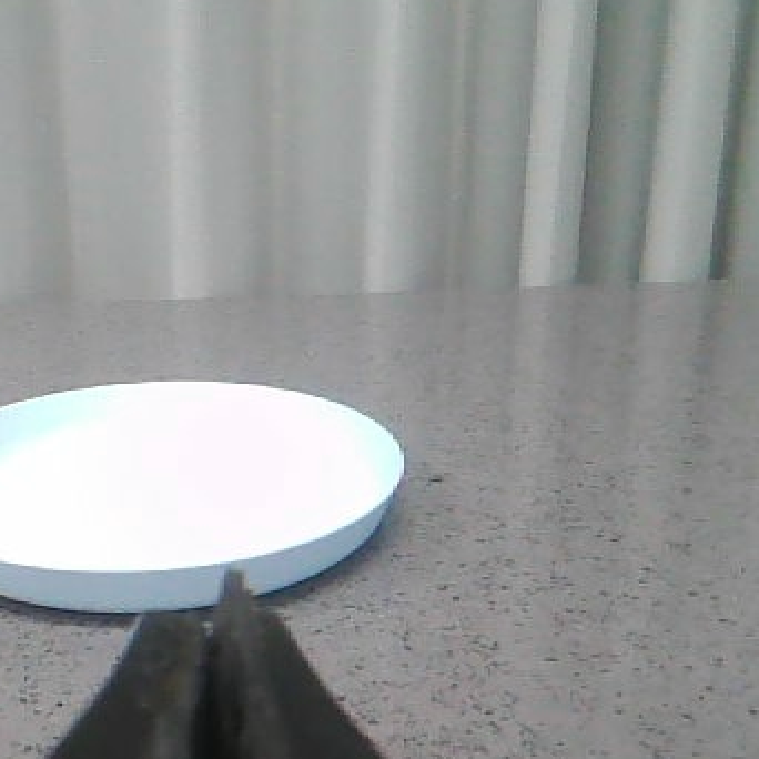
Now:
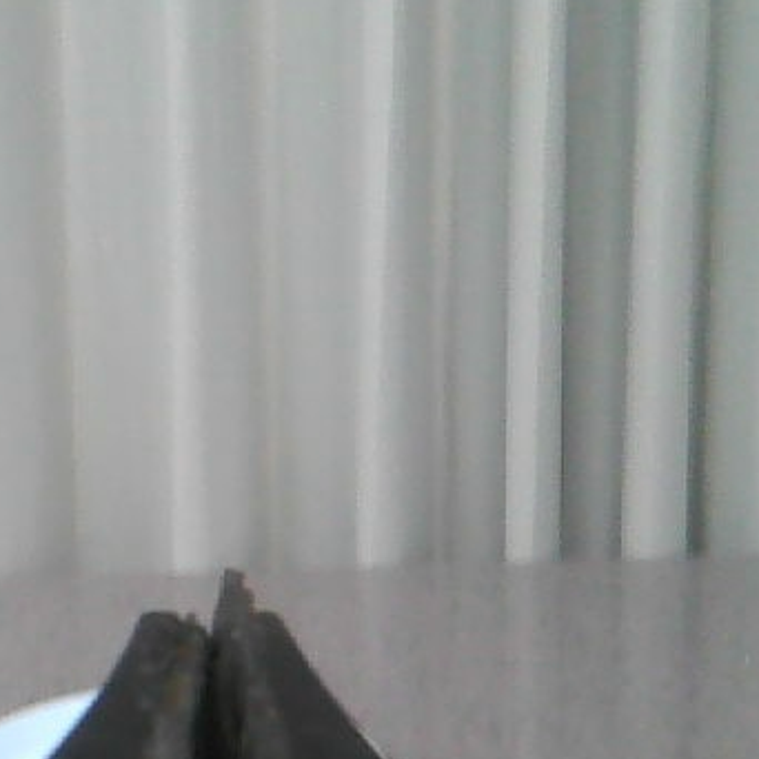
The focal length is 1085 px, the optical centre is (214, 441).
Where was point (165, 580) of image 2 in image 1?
[164, 305]
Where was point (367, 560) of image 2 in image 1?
[374, 287]
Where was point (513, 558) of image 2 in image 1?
[527, 283]
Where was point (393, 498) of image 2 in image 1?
[404, 219]
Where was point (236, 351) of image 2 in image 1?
[238, 54]
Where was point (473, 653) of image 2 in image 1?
[483, 361]
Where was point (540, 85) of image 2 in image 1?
out of view
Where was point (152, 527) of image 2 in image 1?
[148, 250]
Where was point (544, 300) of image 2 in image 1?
out of view
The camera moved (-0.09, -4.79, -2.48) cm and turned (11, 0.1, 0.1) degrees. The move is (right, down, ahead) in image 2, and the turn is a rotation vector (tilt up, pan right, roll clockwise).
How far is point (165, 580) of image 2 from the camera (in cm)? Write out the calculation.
Same point in image 1: (164, 305)
Lens distortion: small
Without the rotation = (164, 305) rotated by (-11, -0.1, -0.1) degrees = (162, 514)
Shift in y = 514 - 580 = -66 px
Pixels from centre = 514 - 441 = 73 px
Depth = (focal length * move down - pixels from centre * move ahead) / shift = (1085 * (-4.79) - 73 * (-2.48)) / (-66) = (-5197.15 - (-181.04)) / (-66) = -5016.11 / (-66) = 76.0 cm
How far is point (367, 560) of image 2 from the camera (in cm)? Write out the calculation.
Same point in image 1: (374, 287)
Lens distortion: small
Without the rotation = (374, 287) rotated by (-11, -0.1, -0.1) degrees = (371, 496)
Shift in y = 496 - 560 = -64 px
Pixels from centre = 496 - 441 = 55 px
Depth = (focal length * move down - pixels from centre * move ahead) / shift = (1085 * (-4.79) - 55 * (-2.48)) / (-64) = (-5197.15 - (-136.4)) / (-64) = -5060.75 / (-64) = 79.1 cm
